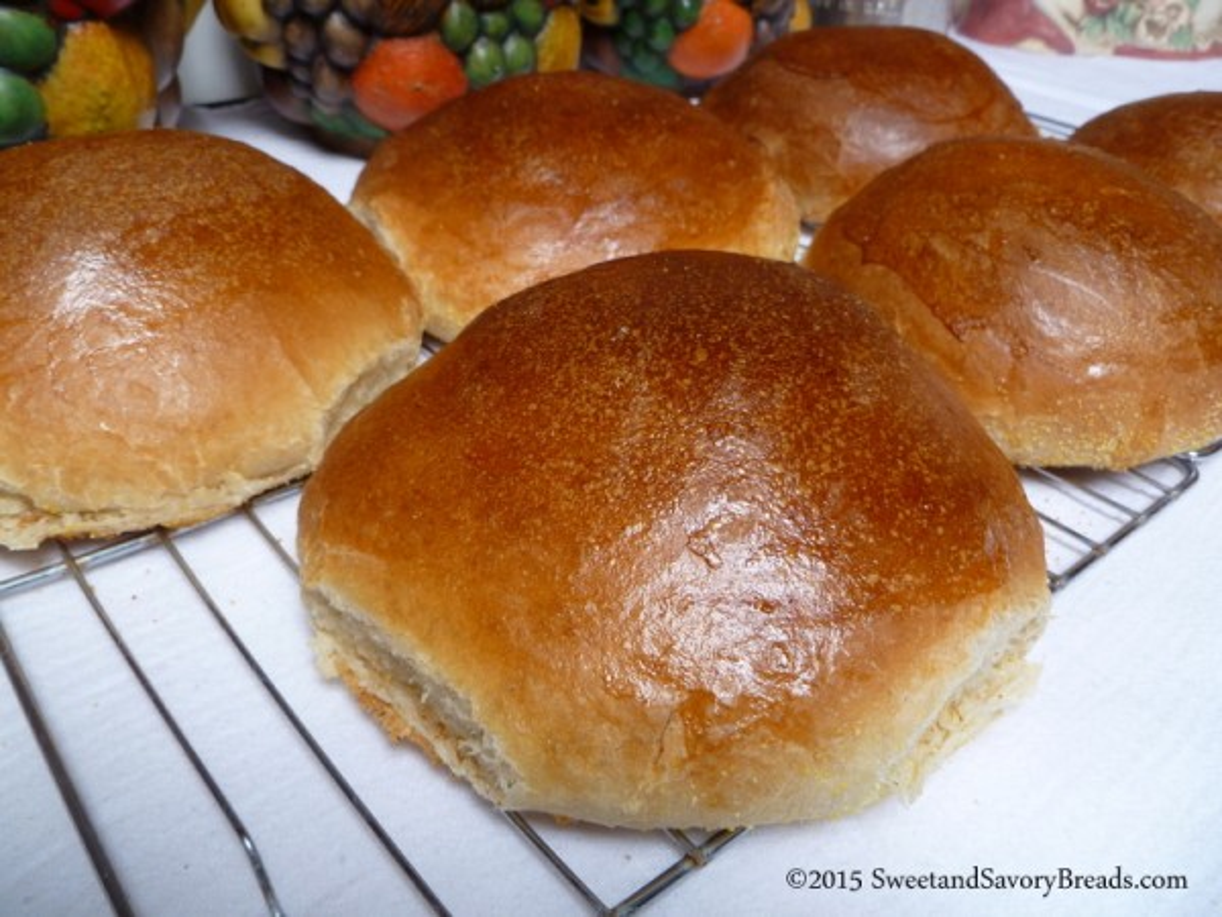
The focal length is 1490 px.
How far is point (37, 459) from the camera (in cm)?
32.1
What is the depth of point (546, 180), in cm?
40.4
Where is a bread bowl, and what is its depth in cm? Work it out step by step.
Pixel: (563, 190)
Edge pixels: (355, 206), (770, 170)
Apparent size = √((770 - 355)² + (206 - 170)²) = 417 px
Real size ≈ 11.5 cm
Distance = focal length × real size / apparent size = 1490 × 11.5 / 417 = 41.1 cm
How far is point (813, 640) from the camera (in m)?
0.274
